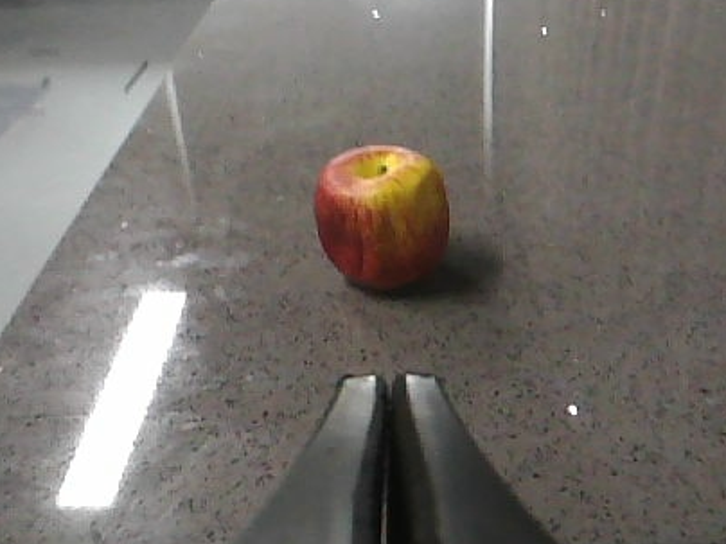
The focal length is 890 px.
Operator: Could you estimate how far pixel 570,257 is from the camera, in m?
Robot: About 0.488 meters.
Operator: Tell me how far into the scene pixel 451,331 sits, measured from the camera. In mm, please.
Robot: About 437 millimeters.
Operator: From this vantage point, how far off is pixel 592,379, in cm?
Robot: About 40.2 centimeters.
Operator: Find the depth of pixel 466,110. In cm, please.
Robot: About 67.0 centimeters.
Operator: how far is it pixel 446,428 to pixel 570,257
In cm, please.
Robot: About 39.7 centimeters.
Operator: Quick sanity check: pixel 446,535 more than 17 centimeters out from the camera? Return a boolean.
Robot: False
